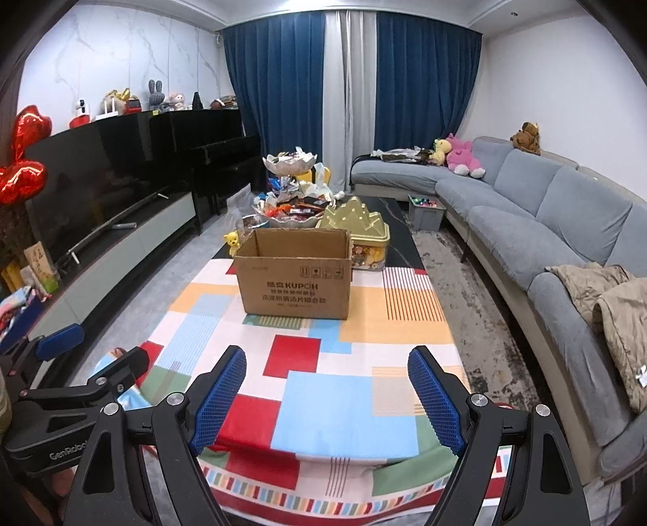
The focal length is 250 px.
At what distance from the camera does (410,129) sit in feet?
7.724

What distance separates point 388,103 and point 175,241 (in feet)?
8.385

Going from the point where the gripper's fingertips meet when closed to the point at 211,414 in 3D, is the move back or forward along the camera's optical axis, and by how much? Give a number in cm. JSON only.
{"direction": "back", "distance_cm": 4.9}

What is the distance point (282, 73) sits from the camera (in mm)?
2038

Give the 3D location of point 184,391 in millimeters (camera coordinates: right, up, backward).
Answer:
(-266, -209, -374)

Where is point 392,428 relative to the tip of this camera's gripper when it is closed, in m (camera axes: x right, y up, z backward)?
(0.100, -0.199, -0.202)

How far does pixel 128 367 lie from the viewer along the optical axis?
10.6 cm

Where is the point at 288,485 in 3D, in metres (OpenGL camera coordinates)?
(-0.066, -0.348, -0.310)

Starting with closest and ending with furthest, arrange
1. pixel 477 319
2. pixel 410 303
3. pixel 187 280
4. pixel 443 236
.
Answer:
pixel 410 303 → pixel 477 319 → pixel 187 280 → pixel 443 236

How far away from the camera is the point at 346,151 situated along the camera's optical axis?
2.521 meters

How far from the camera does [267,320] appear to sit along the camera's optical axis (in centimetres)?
53.8

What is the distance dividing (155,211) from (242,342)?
58.27 inches

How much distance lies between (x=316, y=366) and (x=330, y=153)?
102.79 inches

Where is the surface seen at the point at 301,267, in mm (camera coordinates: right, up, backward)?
(-48, 20, -463)

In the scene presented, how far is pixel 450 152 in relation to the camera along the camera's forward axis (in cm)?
215.7

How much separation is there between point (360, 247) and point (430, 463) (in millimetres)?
531

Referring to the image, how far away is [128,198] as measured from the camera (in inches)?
51.02

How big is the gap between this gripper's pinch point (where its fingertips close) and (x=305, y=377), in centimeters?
32.3

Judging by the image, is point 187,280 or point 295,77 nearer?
point 187,280

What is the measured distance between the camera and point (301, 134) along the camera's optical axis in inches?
96.42

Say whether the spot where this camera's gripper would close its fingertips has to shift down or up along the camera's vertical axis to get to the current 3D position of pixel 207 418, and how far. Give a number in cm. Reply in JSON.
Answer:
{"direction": "down", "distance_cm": 1.7}

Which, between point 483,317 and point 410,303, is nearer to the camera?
point 410,303

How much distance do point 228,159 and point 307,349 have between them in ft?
6.877

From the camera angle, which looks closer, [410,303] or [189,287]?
[410,303]

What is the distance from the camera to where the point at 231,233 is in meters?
0.744

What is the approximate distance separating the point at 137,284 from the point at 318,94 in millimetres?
2514

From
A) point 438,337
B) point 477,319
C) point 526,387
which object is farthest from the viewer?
point 477,319
